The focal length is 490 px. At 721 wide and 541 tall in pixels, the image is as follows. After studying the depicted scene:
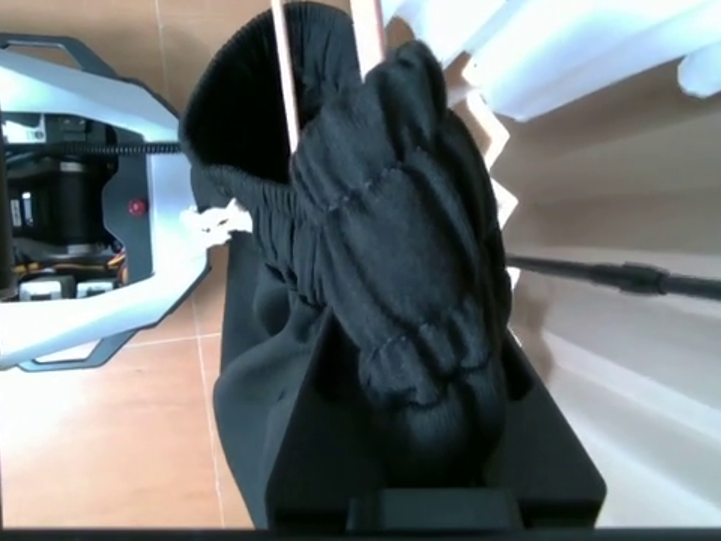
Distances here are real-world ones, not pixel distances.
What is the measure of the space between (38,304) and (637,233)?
1089 millimetres

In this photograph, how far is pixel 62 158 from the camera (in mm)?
885

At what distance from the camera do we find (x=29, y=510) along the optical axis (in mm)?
1128

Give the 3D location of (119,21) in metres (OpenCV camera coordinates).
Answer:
(-0.539, -0.557, 1.081)

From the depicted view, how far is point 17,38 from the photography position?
0.848 m

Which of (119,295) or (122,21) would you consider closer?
(119,295)

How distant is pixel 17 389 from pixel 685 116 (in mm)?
1402

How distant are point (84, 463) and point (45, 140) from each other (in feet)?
2.472

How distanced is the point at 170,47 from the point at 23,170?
45.3cm

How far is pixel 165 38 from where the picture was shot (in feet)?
3.642

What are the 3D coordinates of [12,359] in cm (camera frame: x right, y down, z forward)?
(-62.0, 15.9, 86.1)

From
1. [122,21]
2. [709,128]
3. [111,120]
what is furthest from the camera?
[122,21]

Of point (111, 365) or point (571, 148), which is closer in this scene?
point (571, 148)

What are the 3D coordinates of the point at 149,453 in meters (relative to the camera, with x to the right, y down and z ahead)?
(-0.518, 0.448, 1.187)

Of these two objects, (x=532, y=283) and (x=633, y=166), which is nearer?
(x=633, y=166)

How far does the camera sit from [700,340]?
0.794 m

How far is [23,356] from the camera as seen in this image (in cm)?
86.3

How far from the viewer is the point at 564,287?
3.854 feet

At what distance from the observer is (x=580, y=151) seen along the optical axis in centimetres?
93.4

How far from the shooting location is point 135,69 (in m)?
1.101

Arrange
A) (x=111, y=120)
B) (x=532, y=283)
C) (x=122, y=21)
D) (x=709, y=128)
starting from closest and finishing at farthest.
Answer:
(x=709, y=128) → (x=111, y=120) → (x=122, y=21) → (x=532, y=283)

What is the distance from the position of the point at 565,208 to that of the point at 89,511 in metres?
1.345

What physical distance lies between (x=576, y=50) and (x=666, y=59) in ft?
0.409
